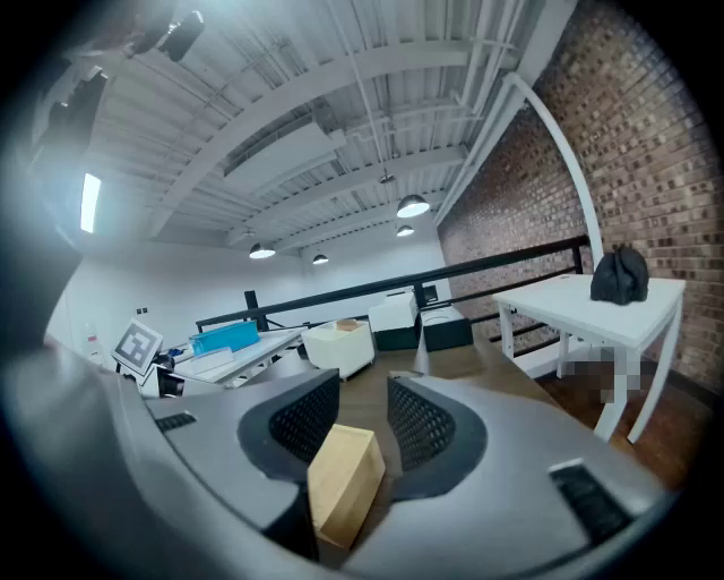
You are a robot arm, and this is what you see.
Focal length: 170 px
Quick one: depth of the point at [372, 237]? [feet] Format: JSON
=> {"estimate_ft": 19.4}
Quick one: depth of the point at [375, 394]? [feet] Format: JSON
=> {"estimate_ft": 1.2}
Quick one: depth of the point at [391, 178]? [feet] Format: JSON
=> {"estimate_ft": 7.8}
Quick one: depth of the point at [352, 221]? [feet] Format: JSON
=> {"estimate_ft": 16.7}
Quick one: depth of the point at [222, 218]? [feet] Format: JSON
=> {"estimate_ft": 10.0}
